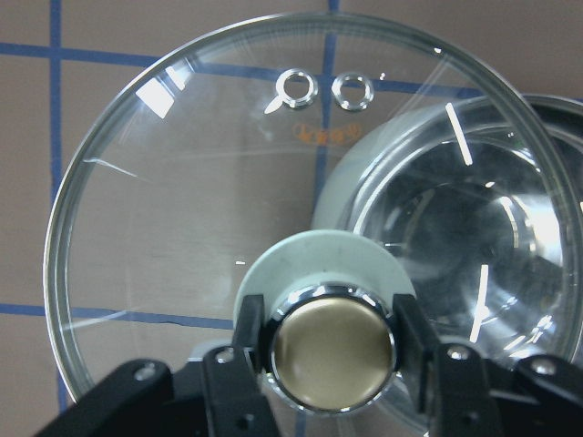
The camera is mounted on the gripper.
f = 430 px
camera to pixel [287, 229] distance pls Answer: Maybe 41.0 cm.
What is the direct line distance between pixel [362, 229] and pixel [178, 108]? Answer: Around 12.9 cm.
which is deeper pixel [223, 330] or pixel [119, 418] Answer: Pixel [223, 330] is more distant.
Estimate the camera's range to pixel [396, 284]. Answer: Looks like 15.8 cm.
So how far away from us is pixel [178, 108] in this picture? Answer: 25.1 cm.
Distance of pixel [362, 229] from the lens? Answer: 22.2 cm, roughly.
